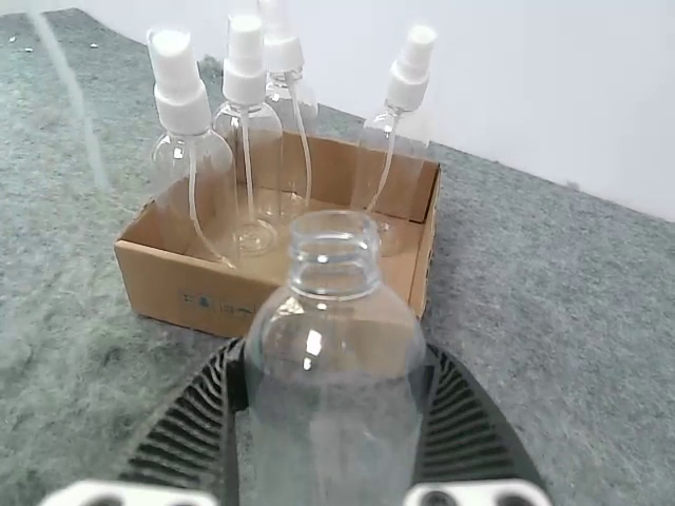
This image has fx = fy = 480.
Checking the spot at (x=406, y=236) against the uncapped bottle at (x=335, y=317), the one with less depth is the uncapped bottle at (x=335, y=317).
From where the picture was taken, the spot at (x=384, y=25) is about 440 mm away.
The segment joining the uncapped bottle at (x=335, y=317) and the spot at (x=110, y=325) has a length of 215 mm.
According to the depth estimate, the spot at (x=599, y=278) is 367 mm from the camera.
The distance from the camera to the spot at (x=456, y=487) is 81 mm.
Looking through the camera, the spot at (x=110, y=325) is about 280 mm away.
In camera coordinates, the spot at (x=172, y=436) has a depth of 91 mm.
